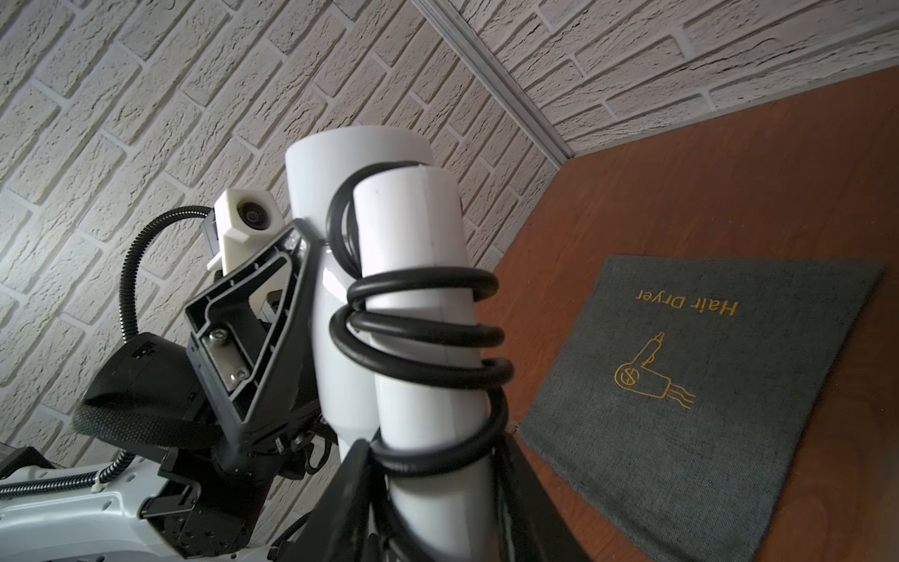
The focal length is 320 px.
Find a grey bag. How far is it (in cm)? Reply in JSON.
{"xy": [666, 418], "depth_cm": 26.2}
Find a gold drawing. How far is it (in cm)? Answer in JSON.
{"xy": [657, 387], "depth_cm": 28.1}
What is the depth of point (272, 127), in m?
0.565
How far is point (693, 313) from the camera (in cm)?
29.1
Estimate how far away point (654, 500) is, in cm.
24.0
